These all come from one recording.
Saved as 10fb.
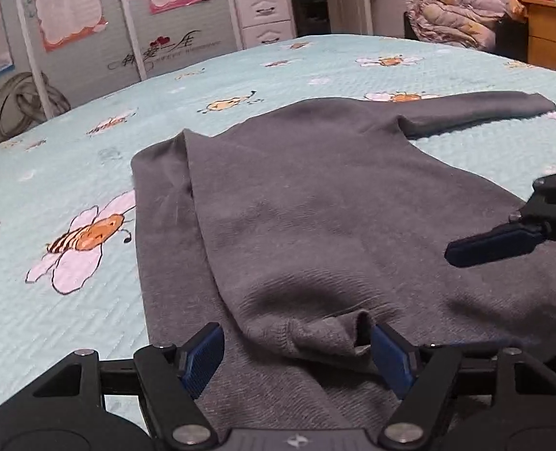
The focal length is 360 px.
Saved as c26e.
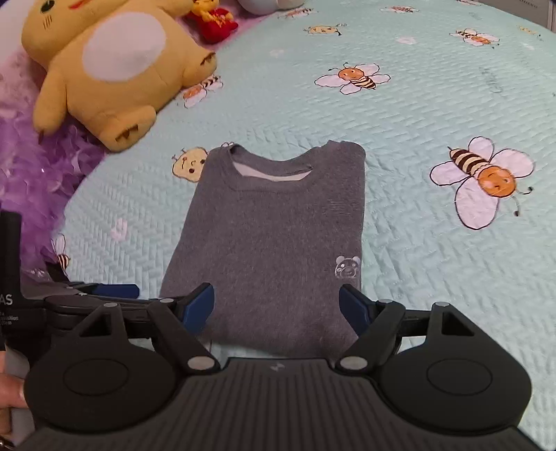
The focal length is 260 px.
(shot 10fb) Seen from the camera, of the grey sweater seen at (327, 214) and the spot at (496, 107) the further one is the spot at (496, 107).
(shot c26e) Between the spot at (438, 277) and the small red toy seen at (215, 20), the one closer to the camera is the spot at (438, 277).
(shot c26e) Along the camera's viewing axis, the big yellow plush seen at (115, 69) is 0.442 m out.
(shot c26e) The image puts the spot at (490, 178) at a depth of 0.257 m.
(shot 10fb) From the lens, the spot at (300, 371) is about 0.175 m away.
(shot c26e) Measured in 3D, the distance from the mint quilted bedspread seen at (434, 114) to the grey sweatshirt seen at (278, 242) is 0.322 m.
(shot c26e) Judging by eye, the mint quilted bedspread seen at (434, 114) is 0.330 m from the camera.
